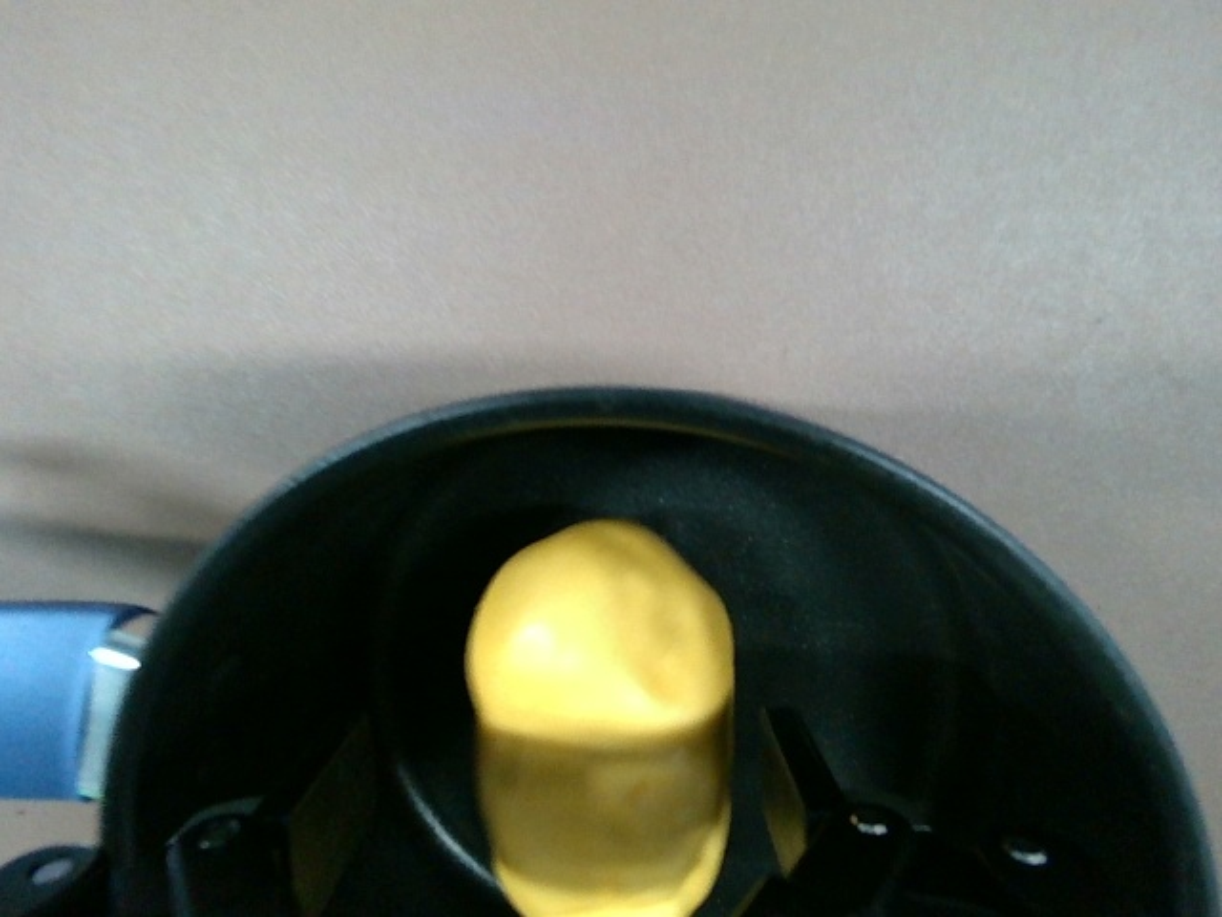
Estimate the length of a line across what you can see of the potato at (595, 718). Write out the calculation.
Physical size ~ 4.9 cm
Edges: (476, 718), (732, 718)
Size in pixels = 732 - 476 = 256 px
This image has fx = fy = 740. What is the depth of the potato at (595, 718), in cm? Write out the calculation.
Distance = focal length * physical size / size in pixels = 740 * 4.9 / 256 = 14.2 cm
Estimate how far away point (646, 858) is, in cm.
13.7
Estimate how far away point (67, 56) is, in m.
0.184
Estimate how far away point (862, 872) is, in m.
0.096
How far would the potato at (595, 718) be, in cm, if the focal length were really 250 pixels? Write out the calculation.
Distance = focal length * physical size / size in pixels = 250 * 4.9 / 256 = 4.8 cm
